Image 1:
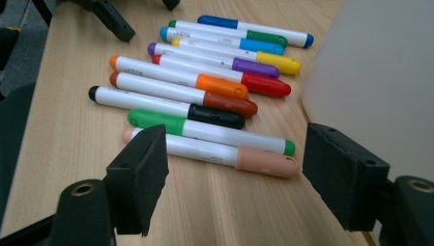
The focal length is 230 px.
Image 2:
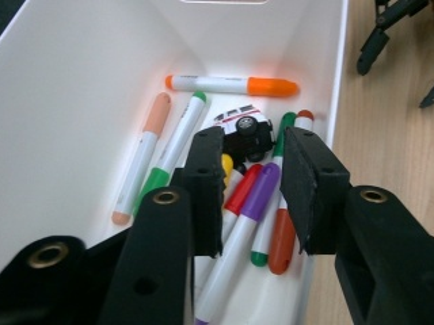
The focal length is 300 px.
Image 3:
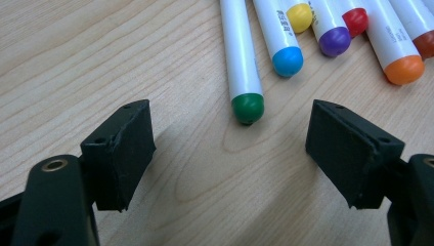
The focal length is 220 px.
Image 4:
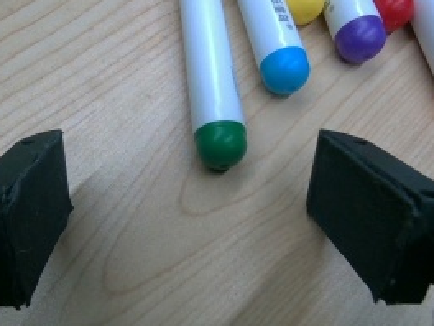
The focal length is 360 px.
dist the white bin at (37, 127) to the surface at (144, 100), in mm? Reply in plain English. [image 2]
Somewhere around 113 mm.
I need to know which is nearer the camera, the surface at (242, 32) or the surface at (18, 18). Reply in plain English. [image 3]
Going with the surface at (242, 32).
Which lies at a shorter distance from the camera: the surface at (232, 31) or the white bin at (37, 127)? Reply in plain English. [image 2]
The white bin at (37, 127) is closer.
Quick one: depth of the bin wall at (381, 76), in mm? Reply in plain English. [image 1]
It's about 117 mm away.
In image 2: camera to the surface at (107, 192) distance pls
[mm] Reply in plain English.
Depth: 271 mm.
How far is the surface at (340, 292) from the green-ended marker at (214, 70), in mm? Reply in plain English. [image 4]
About 71 mm apart.
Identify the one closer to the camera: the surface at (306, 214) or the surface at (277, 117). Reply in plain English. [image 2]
Going with the surface at (306, 214).
